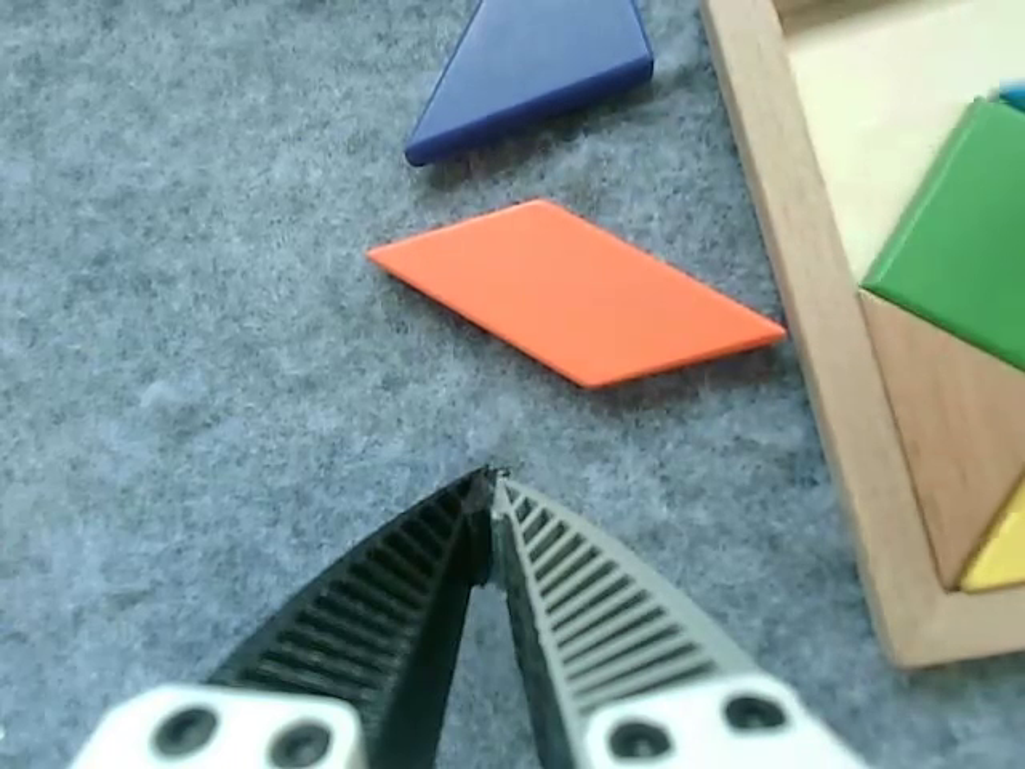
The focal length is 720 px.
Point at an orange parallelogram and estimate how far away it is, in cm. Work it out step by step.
Position in the image: (610, 316)
Edges: (540, 361), (609, 235)
Size in pixels = sqrt((609 - 540)^2 + (361 - 235)^2) = 144 px
Real size ≈ 2.5 cm
Distance from the camera = focal length * real size / size in pixels = 720 * 2.5 / 144 = 12.5 cm
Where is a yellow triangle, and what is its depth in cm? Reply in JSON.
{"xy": [998, 567], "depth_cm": 11.2}
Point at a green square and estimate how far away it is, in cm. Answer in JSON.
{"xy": [952, 260], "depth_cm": 11.4}
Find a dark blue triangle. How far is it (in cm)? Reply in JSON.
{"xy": [532, 60], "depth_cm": 12.8}
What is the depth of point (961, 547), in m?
0.113
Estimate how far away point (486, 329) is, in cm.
12.8
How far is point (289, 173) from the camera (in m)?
0.143
